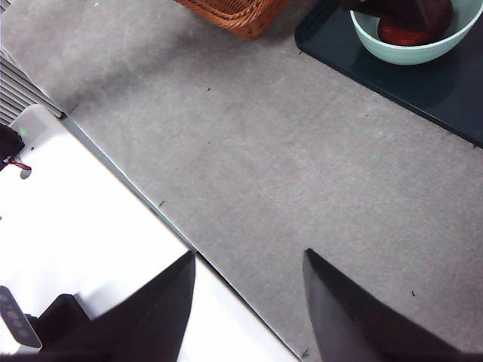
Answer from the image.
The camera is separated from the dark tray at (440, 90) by 34.4 cm.
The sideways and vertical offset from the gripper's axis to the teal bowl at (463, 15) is 21.1 cm right and 10.2 cm up.
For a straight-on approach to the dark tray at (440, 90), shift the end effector 19.4 cm right and 3.2 cm up.
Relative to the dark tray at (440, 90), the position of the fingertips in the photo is lower.
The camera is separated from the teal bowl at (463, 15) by 33.3 cm.
